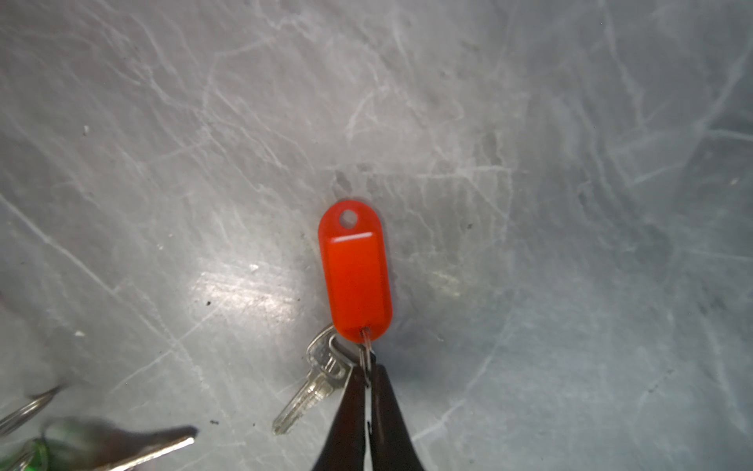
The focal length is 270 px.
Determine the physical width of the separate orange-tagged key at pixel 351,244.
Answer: 22 mm
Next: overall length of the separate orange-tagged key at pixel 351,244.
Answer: 43 mm
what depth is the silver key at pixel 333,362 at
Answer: 103 mm
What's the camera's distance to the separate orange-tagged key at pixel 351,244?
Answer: 90 mm
